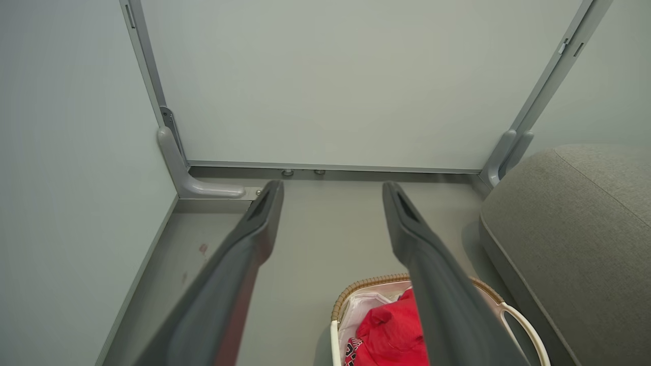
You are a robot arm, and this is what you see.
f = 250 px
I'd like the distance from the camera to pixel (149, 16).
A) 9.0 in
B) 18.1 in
B)
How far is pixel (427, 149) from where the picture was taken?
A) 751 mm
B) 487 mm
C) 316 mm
A)
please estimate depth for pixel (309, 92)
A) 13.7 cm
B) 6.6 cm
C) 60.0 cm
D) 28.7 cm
C)
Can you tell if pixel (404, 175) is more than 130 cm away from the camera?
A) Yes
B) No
B)
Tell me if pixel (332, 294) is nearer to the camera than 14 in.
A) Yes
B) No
B)
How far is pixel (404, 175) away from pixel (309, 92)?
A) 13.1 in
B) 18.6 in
B)
